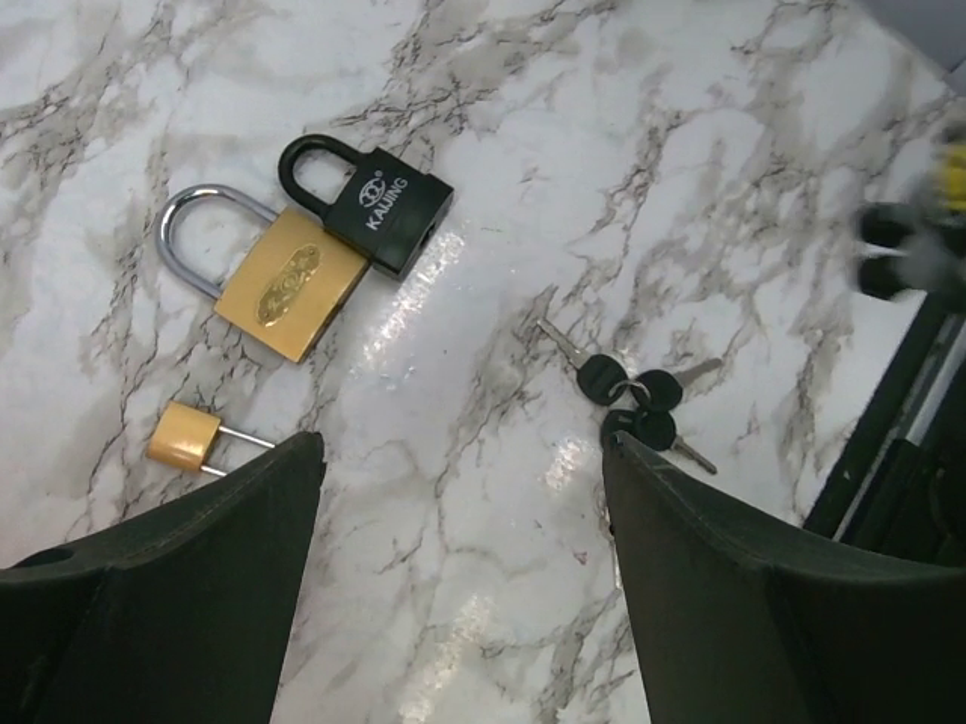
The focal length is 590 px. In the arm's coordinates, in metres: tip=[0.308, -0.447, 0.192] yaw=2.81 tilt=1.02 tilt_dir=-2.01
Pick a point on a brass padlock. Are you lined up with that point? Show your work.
Brass padlock: pixel (296, 278)
Going straight down, the gripper lands at: (417, 448)
Error right in the image ≈ -0.063 m
Error up in the image ≈ 0.086 m
Image right, in the arm's axes = (cos(yaw), sin(yaw)) = (cos(2.81), sin(2.81)) = (-0.946, 0.326)
Image up, in the arm's axes = (-sin(yaw), cos(yaw)) = (-0.326, -0.946)
Move = error right · image right + error up · image up = -0.063 · (-0.946, 0.326) + 0.086 · (-0.326, -0.946) = (0.032, -0.102) m
New position = tip + move = (0.308, -0.447) + (0.032, -0.102) = (0.340, -0.549) m
Distance to move = √(0.032² + (-0.102)²) = 0.107 m
Lined up (within 0.02 m)? 0.107 ≥ 0.02, so no
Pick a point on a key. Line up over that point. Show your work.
Key: pixel (601, 376)
Going straight down, the gripper lands at: (417, 448)
Error right in the image ≈ 0.103 m
Error up in the image ≈ 0.041 m
Image right, in the arm's axes = (cos(yaw), sin(yaw)) = (cos(2.81), sin(2.81)) = (-0.946, 0.326)
Image up, in the arm's axes = (-sin(yaw), cos(yaw)) = (-0.326, -0.946)
Move = error right · image right + error up · image up = 0.103 · (-0.946, 0.326) + 0.041 · (-0.326, -0.946) = (-0.111, -0.005) m
New position = tip + move = (0.308, -0.447) + (-0.111, -0.005) = (0.197, -0.452) m
Distance to move = √((-0.111)² + (-0.005)²) = 0.111 m
Lined up to begin with (within 0.02 m)? 0.111 ≥ 0.02, so no
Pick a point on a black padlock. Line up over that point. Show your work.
Black padlock: pixel (390, 207)
Going straight down, the gripper lands at: (417, 448)
Error right in the image ≈ -0.018 m
Error up in the image ≈ 0.122 m
Image right, in the arm's axes = (cos(yaw), sin(yaw)) = (cos(2.81), sin(2.81)) = (-0.946, 0.326)
Image up, in the arm's axes = (-sin(yaw), cos(yaw)) = (-0.326, -0.946)
Move = error right · image right + error up · image up = -0.018 · (-0.946, 0.326) + 0.122 · (-0.326, -0.946) = (-0.023, -0.121) m
New position = tip + move = (0.308, -0.447) + (-0.023, -0.121) = (0.285, -0.568) m
Distance to move = √((-0.023)² + (-0.121)²) = 0.123 m
Lined up to begin with (within 0.02 m)? 0.123 ≥ 0.02, so no
